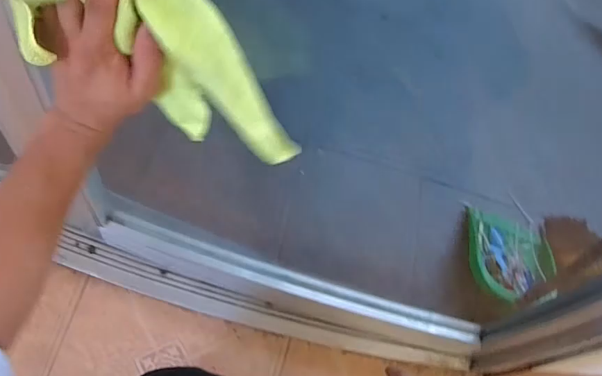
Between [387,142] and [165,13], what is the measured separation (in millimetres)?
879

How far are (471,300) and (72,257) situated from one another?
2.838 feet

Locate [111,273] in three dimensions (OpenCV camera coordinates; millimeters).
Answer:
(-354, 169, 744)

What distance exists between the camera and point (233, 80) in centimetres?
25.9

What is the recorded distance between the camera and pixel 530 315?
2.966ft

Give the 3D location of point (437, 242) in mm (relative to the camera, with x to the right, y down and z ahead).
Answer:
(323, 127, 954)

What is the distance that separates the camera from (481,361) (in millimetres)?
846

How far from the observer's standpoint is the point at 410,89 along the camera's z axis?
121.1cm

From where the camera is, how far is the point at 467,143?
1.149 metres

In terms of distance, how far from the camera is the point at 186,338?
28.73 inches

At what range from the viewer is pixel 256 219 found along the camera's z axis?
876 mm

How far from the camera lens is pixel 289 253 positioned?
862mm

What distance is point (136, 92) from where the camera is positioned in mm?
293

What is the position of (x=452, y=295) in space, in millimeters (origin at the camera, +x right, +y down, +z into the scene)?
(349, 238, 898)

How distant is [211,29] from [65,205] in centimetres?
18.7
